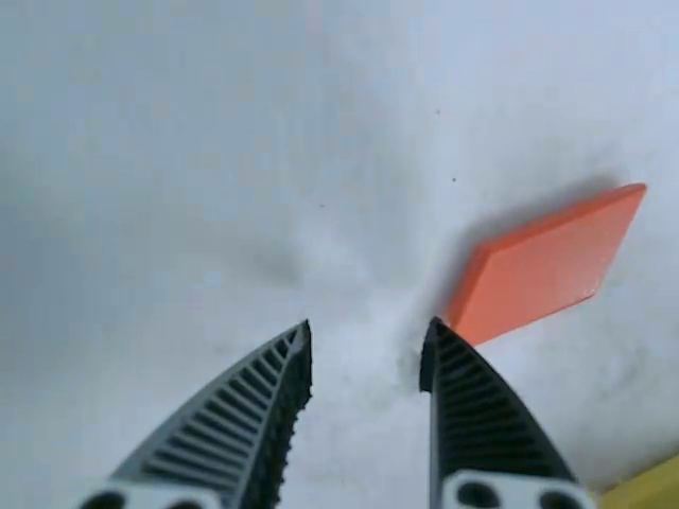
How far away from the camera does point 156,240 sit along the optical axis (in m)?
0.134

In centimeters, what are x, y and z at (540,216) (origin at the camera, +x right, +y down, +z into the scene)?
(5.9, -1.2, 14.2)

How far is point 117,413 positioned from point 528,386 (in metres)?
0.125

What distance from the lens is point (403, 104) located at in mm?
133

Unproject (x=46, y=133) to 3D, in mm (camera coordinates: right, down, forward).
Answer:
(-77, -33, 127)

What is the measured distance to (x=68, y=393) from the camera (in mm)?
139

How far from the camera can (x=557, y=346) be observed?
149mm

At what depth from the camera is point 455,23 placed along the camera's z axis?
0.427ft

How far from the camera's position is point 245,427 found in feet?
0.297

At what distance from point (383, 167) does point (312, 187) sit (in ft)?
0.069

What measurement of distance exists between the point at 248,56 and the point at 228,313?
2.79 inches

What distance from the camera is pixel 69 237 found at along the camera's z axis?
0.432 ft

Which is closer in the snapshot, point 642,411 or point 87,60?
point 87,60

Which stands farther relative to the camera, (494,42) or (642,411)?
(642,411)

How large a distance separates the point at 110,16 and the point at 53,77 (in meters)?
0.022

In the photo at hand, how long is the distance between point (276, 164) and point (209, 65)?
0.031 metres

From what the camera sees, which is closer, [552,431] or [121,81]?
[121,81]

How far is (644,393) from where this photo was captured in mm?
155

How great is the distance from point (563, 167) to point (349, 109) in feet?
0.211

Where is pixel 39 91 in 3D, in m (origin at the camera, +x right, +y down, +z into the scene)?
(-0.078, -0.043, 0.125)

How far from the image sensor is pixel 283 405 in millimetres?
101
